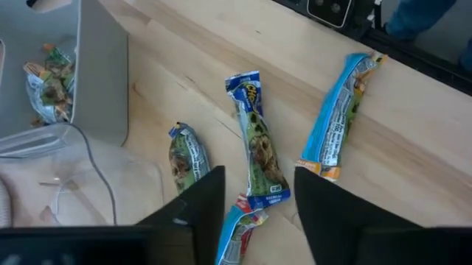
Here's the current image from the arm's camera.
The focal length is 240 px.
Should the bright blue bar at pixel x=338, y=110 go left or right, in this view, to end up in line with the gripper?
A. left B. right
A
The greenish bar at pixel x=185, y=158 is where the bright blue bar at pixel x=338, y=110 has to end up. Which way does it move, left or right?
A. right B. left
B
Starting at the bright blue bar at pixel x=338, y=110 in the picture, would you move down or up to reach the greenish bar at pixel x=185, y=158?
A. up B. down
B
